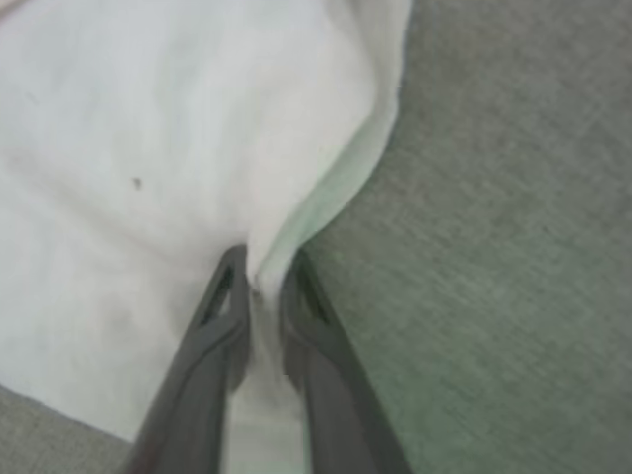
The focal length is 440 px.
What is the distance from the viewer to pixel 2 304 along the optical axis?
0.097m

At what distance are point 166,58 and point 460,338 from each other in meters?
0.084

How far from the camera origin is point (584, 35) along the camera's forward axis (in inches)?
3.31

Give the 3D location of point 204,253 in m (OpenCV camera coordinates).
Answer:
(-0.025, 0.004, 0.094)

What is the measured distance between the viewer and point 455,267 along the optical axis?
3.58 inches

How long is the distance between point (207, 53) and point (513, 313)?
3.22 inches

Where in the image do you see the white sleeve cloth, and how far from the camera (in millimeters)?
(89, 183), 91 millimeters

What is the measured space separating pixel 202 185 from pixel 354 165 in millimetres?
32

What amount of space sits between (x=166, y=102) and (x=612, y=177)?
0.294ft

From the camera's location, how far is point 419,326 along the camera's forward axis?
0.093m

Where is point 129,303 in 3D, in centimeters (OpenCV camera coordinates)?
(-4.3, 1.5, 9.6)

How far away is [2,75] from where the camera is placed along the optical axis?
0.286ft

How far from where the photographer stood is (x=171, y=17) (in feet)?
0.278

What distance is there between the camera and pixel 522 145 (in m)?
0.087

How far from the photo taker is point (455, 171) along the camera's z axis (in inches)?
3.42
